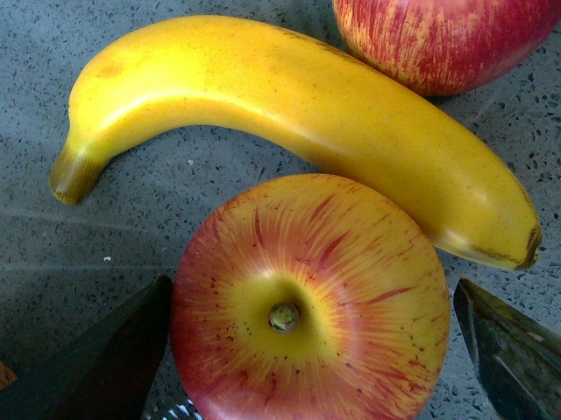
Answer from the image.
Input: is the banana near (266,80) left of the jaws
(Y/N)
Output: Y.
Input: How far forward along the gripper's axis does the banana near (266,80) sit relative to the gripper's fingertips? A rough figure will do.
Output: 42mm.
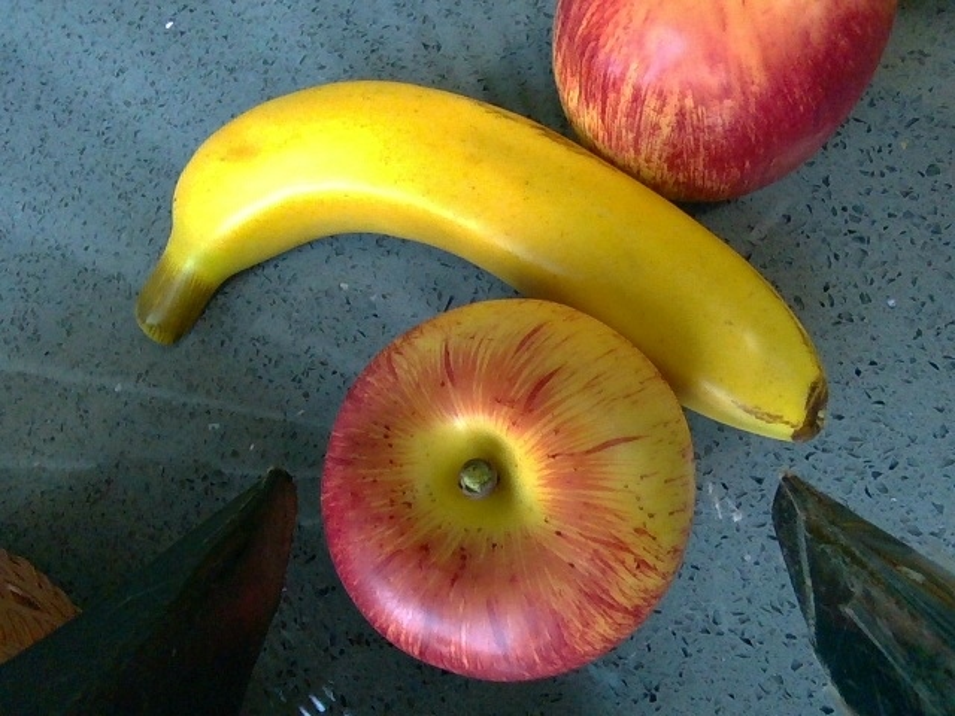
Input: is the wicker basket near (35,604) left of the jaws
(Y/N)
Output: Y.
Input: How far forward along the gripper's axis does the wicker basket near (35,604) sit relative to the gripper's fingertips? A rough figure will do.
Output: 31mm.
